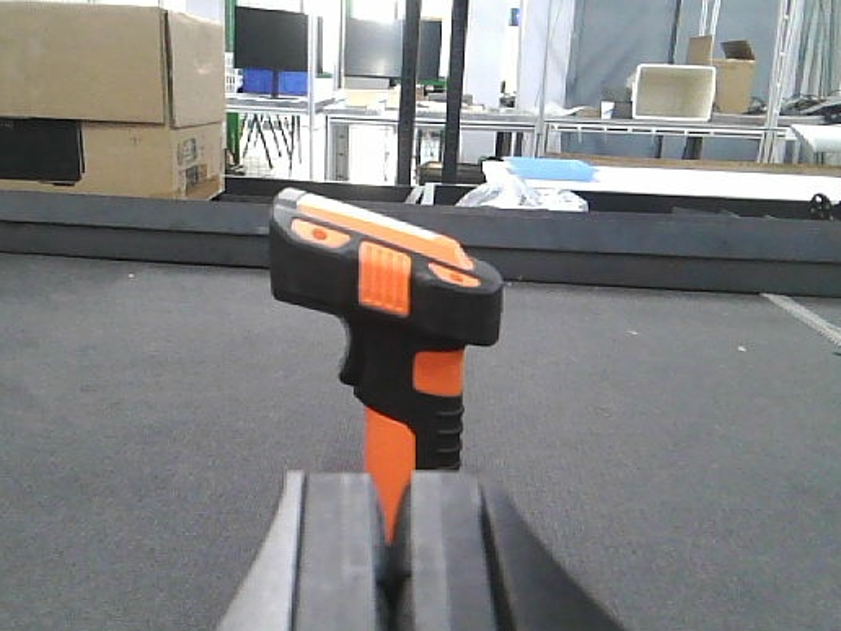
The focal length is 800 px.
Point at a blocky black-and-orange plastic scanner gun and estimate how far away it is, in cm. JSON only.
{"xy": [419, 615], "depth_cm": 8.4}
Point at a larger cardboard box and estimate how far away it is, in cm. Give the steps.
Pixel: (119, 85)
Opposite edges: (40, 187), (49, 3)
Size in pixels = sqrt((49 - 40)**2 + (187 - 3)**2) = 184 px
Actual size ~ 21.9 cm
Distance = focal length * actual size / size in pixels = 800 * 21.9 / 184 = 95.2 cm
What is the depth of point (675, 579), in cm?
40.4
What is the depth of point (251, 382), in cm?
63.5
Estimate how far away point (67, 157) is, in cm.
100.1
